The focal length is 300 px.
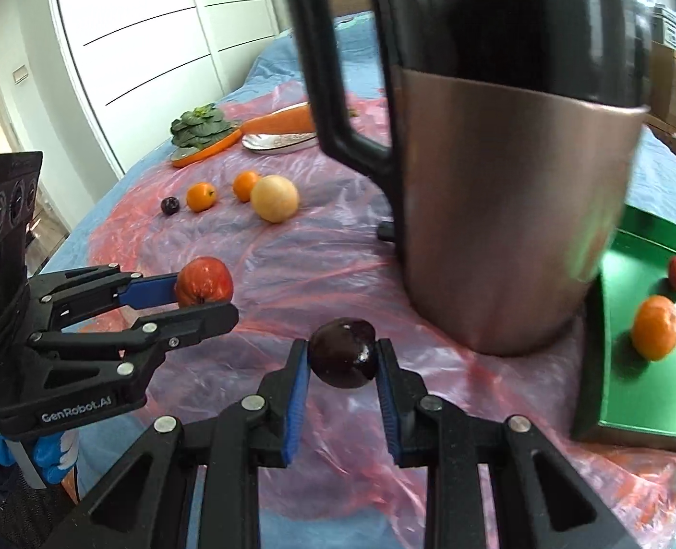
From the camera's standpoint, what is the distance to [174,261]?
11.31 inches

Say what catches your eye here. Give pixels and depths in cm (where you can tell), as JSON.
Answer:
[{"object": "green tray", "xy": [638, 408]}, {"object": "kettle", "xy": [493, 150], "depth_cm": 8.8}]

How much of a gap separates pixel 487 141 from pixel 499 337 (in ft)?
0.37

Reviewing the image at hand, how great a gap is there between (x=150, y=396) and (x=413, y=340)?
0.657 ft

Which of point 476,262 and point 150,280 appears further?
point 150,280

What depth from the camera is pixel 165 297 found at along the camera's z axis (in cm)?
15.7

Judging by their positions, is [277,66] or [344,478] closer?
[344,478]

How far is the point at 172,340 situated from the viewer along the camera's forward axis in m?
0.12

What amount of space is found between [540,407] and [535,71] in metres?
0.16

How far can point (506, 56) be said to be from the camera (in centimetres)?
6.1

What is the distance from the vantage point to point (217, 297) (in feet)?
0.48

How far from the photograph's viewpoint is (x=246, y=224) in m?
0.30

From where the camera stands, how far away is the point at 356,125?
1.366ft

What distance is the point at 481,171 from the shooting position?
3.84 inches

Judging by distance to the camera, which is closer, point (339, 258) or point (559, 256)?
point (559, 256)

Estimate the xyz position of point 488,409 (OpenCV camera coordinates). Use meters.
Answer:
(0.081, 0.074, 0.134)

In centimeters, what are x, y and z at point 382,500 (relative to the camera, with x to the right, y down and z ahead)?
(2.2, 11.3, 11.4)
